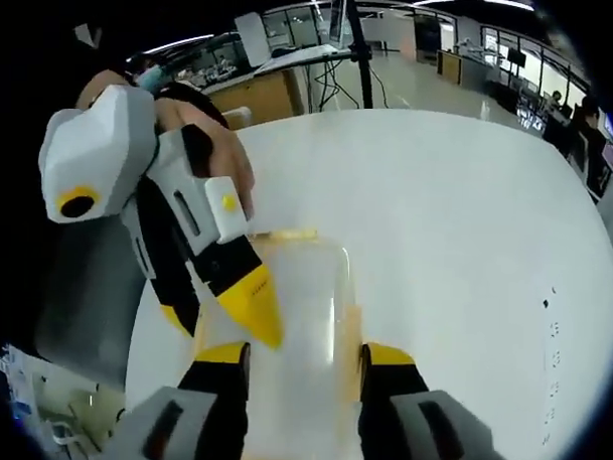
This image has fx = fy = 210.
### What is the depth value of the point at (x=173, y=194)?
Roughly 0.093m from the viewpoint.

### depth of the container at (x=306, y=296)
Estimated at 0.209m.

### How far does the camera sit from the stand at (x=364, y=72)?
Its depth is about 0.576m.

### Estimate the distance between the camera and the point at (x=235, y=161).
I'd say 0.124m.

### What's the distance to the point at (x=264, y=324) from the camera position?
Around 0.107m.

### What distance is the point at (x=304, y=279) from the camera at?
Depth: 0.219m.

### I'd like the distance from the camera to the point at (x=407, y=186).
I'd estimate 0.275m.

